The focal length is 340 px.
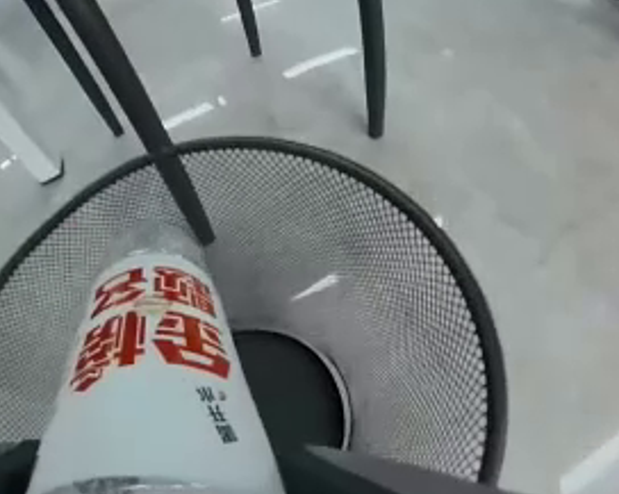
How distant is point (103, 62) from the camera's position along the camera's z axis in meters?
0.24

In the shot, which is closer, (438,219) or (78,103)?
(438,219)

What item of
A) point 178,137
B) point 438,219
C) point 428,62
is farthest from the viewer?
point 428,62

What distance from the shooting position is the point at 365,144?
539 mm

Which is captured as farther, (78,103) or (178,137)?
(78,103)

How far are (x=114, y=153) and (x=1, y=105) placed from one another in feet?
0.74

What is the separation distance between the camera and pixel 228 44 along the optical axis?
73.0 centimetres

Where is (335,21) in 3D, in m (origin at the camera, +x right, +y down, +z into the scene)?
(0.091, -0.501, 0.752)

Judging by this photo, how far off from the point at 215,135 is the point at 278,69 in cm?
20.8

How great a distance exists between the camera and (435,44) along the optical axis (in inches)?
27.20

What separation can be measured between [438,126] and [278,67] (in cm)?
31.6

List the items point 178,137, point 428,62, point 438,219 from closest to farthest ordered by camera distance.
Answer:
point 438,219 < point 178,137 < point 428,62

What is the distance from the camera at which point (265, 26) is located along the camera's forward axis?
76.1 centimetres

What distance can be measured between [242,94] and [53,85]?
0.61m

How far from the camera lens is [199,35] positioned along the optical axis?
2.526 feet

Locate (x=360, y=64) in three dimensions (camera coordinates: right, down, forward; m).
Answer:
(0.113, -0.336, 0.652)

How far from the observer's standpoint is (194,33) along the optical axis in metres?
0.78

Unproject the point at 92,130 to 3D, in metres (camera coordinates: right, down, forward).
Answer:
(-0.430, -0.261, 0.603)

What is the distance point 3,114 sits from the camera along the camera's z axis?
0.40m

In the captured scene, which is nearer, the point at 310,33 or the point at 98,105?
the point at 98,105

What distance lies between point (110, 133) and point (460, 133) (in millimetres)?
622

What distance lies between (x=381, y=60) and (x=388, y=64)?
231 mm

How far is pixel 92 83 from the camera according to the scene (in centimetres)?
48.1
